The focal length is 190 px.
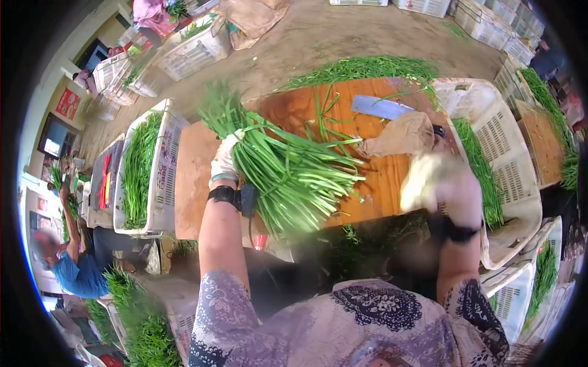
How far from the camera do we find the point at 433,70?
87.5cm

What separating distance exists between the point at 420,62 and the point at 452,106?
1.781 ft

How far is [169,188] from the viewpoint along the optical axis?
27.37 inches

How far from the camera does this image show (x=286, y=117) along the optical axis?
0.495m

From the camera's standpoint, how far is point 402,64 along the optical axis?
2.725ft

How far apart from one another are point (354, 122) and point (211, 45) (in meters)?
1.320

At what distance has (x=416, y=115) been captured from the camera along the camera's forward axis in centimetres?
39.0

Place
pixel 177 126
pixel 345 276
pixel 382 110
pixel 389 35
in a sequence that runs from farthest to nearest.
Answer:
pixel 389 35 > pixel 177 126 > pixel 345 276 > pixel 382 110

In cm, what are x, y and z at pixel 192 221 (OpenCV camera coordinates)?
(-33.7, 11.4, 47.9)

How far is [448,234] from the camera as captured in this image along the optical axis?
25.5 cm

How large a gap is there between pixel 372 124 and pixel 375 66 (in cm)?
60.9

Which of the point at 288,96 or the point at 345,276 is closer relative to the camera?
the point at 288,96

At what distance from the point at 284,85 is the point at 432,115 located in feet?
2.748

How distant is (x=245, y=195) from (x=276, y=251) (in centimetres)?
50.6

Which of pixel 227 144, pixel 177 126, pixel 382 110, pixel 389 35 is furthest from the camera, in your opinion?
pixel 389 35

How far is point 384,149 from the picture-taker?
1.385 ft

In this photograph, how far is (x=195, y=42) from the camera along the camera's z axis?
92.5cm

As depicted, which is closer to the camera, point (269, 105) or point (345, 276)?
point (269, 105)

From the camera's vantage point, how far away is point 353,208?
415mm

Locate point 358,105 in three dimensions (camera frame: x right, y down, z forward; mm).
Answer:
(143, -213, 465)

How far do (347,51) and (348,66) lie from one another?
25.0 cm

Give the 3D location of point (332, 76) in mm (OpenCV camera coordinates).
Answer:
(142, -585, 900)
